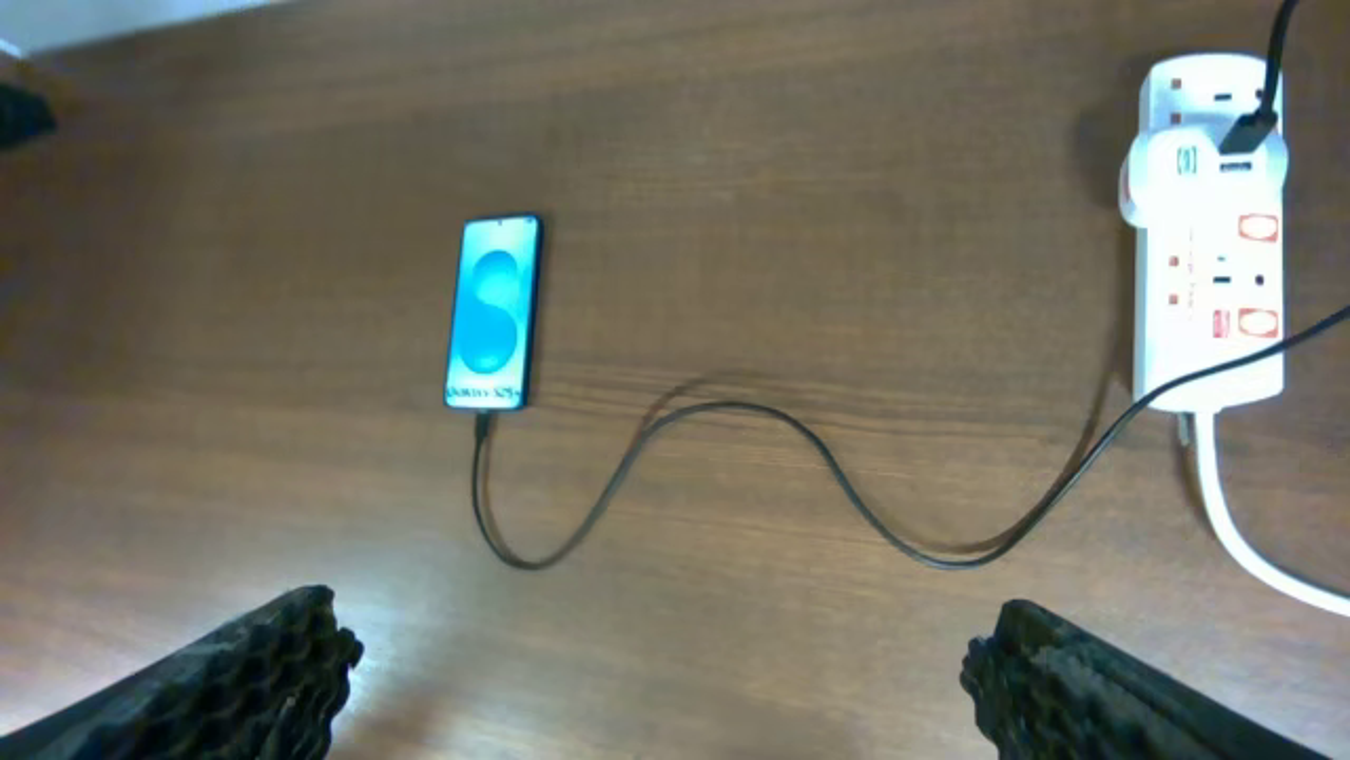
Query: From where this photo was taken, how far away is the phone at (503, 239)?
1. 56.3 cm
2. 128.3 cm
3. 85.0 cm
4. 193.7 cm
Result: 1.
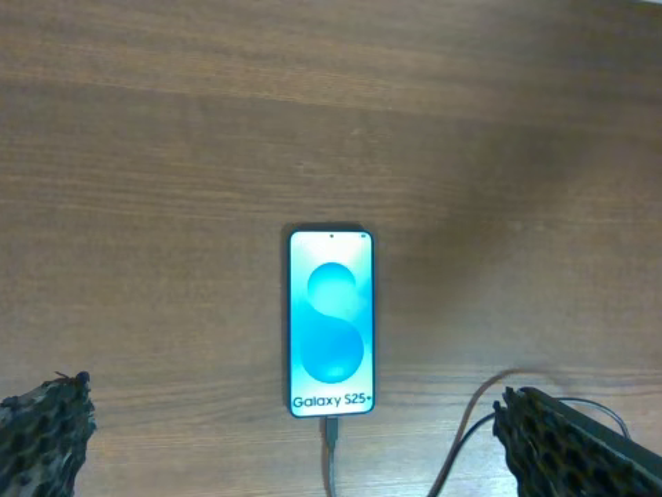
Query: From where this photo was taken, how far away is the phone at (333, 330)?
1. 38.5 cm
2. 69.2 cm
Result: 1.
